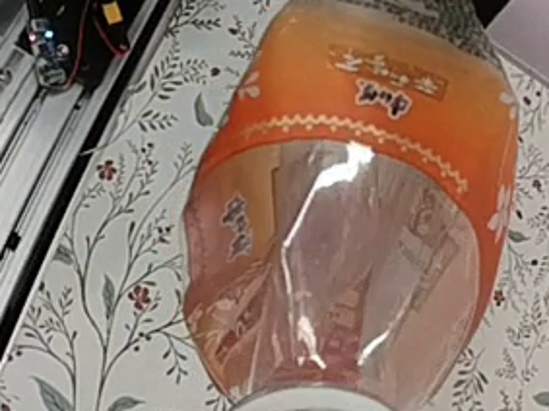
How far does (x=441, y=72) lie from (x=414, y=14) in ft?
0.063

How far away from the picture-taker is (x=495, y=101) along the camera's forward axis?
5.09 inches

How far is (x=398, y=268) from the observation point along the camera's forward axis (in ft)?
0.367

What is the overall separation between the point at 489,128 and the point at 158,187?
0.373m

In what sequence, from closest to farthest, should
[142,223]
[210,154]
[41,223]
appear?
[210,154], [41,223], [142,223]

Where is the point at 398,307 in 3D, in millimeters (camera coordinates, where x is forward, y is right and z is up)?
(110, 21, -17)

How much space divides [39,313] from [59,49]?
188 mm

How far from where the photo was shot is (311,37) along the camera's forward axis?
0.130 metres

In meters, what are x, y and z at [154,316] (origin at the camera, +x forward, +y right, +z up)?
(0.450, -0.083, -0.078)

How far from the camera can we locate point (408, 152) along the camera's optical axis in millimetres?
116

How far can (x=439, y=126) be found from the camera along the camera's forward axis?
12.0cm

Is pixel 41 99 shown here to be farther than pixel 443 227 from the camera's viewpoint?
Yes

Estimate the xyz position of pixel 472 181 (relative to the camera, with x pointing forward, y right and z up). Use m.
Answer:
(0.119, 0.037, 0.004)

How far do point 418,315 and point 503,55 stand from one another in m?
0.673

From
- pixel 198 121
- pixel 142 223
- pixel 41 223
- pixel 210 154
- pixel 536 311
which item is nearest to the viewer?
pixel 210 154

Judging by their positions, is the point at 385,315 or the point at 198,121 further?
the point at 198,121

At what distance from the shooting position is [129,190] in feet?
1.527

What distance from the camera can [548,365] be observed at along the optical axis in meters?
0.588

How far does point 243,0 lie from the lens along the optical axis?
552 mm

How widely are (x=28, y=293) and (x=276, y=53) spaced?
1.126 feet

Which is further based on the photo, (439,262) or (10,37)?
(10,37)

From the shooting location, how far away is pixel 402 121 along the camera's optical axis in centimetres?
11.8

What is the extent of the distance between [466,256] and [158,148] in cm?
38.7
